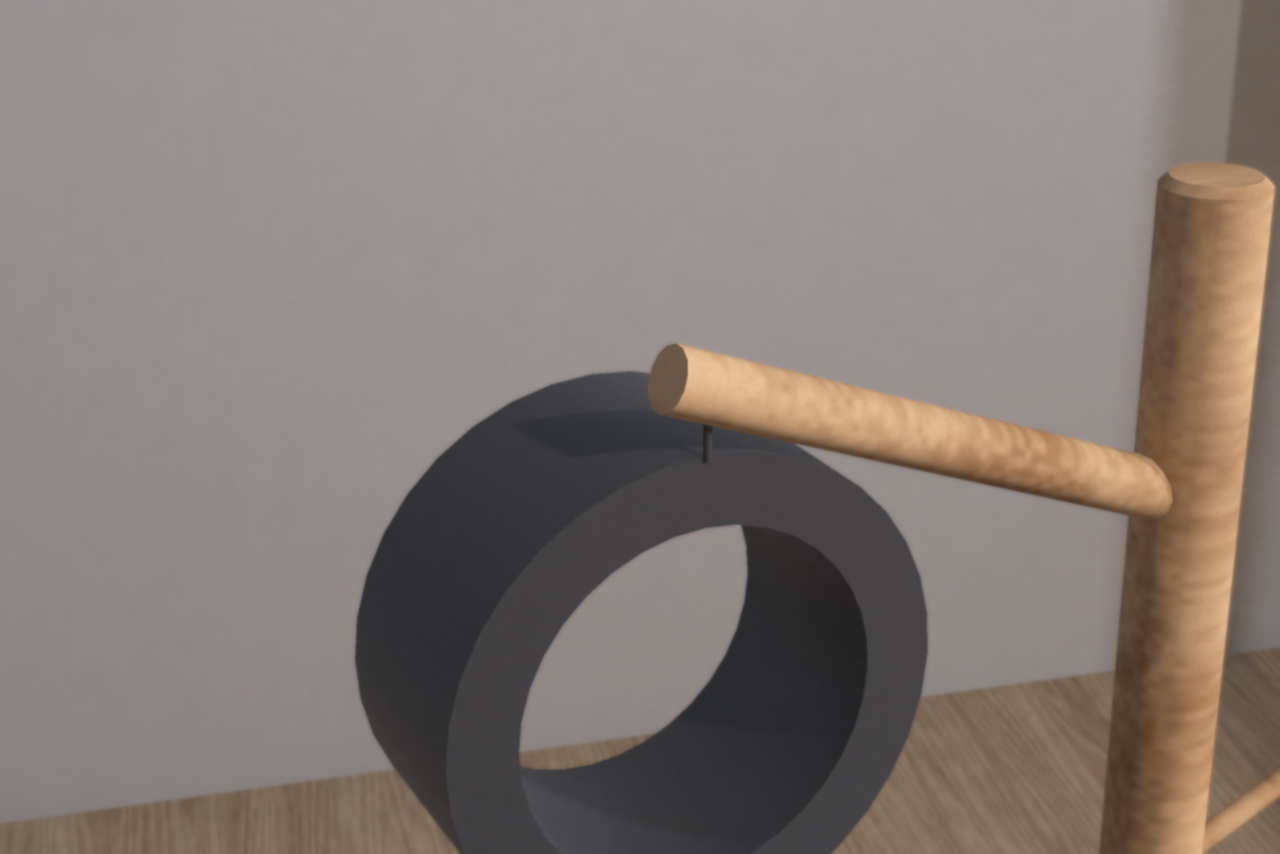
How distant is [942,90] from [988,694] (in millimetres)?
899

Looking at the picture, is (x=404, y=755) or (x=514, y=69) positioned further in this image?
(x=514, y=69)

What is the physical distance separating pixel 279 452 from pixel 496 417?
2242 millimetres

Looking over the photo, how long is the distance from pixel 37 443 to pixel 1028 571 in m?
1.378

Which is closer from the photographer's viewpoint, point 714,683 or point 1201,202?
point 1201,202

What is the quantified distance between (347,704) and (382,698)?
94.83 inches

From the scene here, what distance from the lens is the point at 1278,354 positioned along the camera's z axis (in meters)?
2.910

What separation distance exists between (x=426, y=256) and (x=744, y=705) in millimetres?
2150

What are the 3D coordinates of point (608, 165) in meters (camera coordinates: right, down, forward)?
(-0.039, -0.327, 2.568)

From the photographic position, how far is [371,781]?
2.786 metres

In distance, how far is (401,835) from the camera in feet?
8.743

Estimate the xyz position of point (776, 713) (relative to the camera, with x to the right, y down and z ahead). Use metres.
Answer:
(0.029, 0.061, 0.434)

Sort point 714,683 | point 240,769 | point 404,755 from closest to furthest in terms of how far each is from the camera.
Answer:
point 404,755 → point 714,683 → point 240,769

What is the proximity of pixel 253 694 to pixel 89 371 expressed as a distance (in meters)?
0.500

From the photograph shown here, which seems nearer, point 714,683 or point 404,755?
point 404,755

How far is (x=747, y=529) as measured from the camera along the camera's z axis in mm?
441

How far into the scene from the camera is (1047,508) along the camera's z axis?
291.3 centimetres

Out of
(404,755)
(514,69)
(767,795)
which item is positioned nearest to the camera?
(404,755)

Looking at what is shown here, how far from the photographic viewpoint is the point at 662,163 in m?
2.585

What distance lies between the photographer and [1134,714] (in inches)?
17.47

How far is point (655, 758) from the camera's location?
44.5 centimetres

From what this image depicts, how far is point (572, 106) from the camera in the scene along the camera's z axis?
8.298 ft

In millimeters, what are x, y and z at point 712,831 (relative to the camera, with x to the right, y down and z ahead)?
(15, 83, 420)
